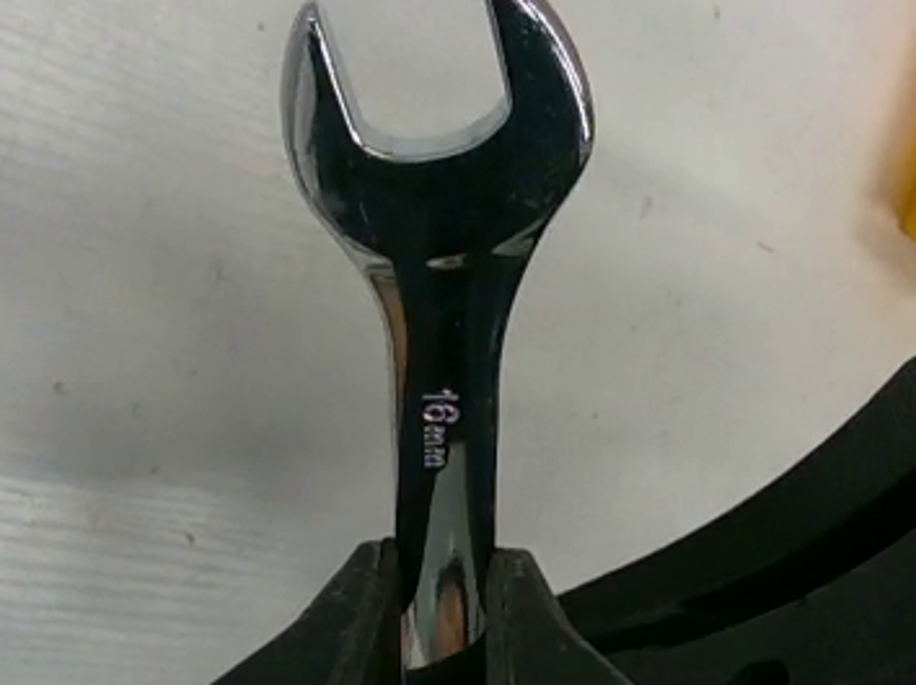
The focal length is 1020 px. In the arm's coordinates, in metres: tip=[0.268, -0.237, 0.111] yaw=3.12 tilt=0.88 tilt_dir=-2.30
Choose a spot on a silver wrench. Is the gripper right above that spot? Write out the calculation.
Silver wrench: pixel (438, 218)
Spot straight below the gripper: (443, 569)
Offset right in the image ≈ -0.012 m
Offset up in the image ≈ 0.052 m
Image right, in the arm's axes = (cos(yaw), sin(yaw)) = (cos(3.12), sin(3.12)) = (-1.000, 0.022)
Image up, in the arm's axes = (-sin(yaw), cos(yaw)) = (-0.022, -1.000)
Move = offset right × image right + offset up × image up = -0.012 × (-1.000, 0.022) + 0.052 × (-0.022, -1.000) = (0.011, -0.052) m
New position = tip + move = (0.268, -0.237) + (0.011, -0.052) = (0.279, -0.289) m
Distance to move = √(0.011² + (-0.052)²) = 0.053 m
Lined up (within 0.02 m)? 0.053 ≥ 0.02, so no
